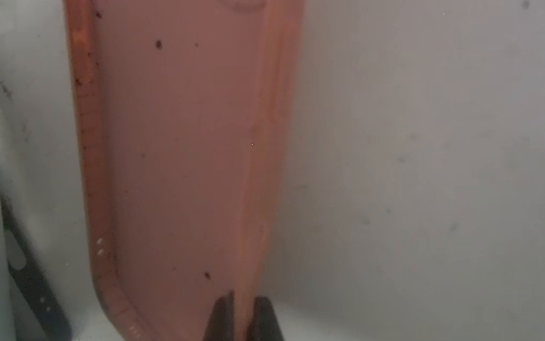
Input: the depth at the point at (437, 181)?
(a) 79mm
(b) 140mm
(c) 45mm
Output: (a) 79mm
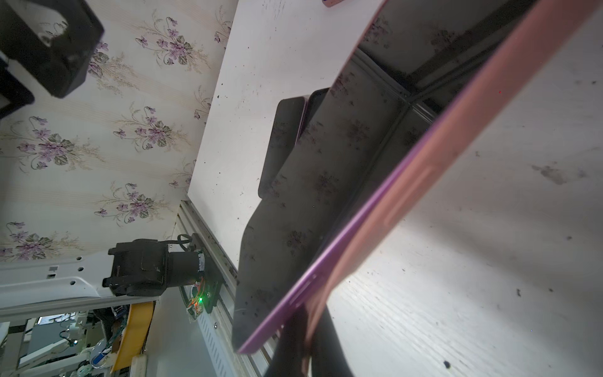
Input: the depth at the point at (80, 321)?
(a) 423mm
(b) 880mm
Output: (b) 880mm
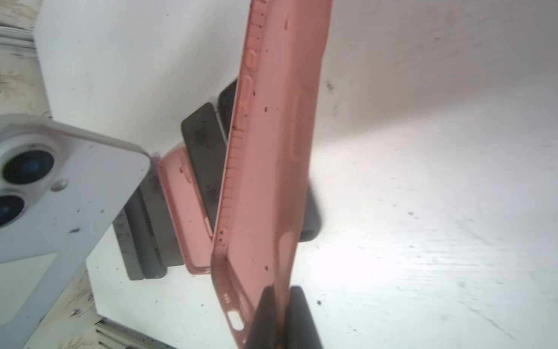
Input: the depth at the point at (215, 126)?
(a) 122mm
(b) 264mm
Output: (b) 264mm
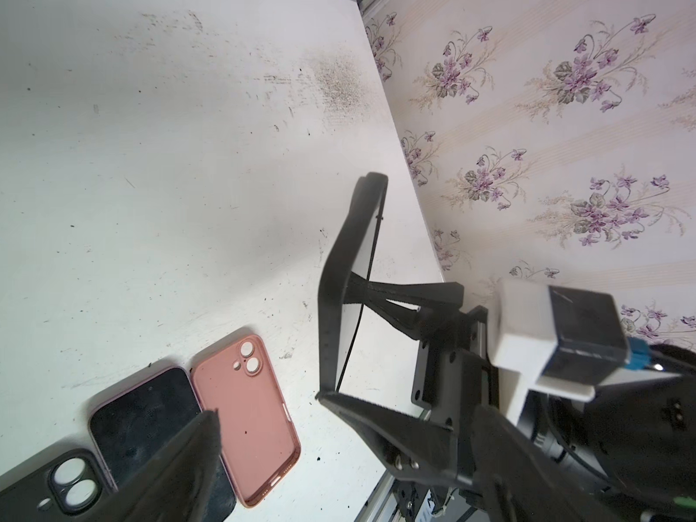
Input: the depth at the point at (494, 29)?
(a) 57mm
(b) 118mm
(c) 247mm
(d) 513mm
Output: (d) 513mm
